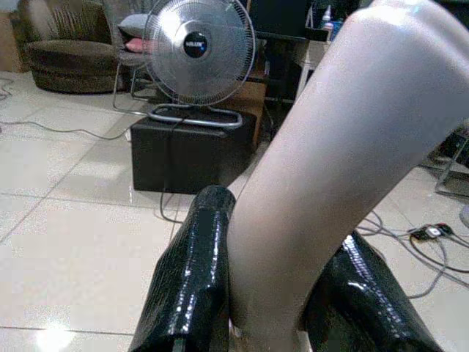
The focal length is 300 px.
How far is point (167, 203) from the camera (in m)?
1.159
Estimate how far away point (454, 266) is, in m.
1.038
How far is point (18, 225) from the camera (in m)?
0.963
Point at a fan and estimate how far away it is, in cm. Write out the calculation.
Position in the image: (199, 43)
Opposite edges: (146, 63), (252, 63)
Apparent size = 252 - 146 = 106 px
True size ≈ 39.0 cm
Depth = focal length · true size / apparent size = 300 · 39.0 / 106 = 110.4 cm
